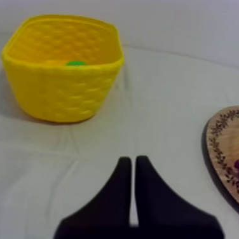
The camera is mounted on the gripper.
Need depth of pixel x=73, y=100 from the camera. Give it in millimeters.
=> 372 millimeters
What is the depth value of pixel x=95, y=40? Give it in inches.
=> 19.7 inches
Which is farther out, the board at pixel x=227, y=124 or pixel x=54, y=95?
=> the board at pixel x=227, y=124
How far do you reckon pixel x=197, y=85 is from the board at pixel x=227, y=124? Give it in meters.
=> 0.160 meters
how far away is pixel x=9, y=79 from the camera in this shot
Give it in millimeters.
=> 356 millimeters
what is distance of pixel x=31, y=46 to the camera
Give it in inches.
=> 18.4 inches
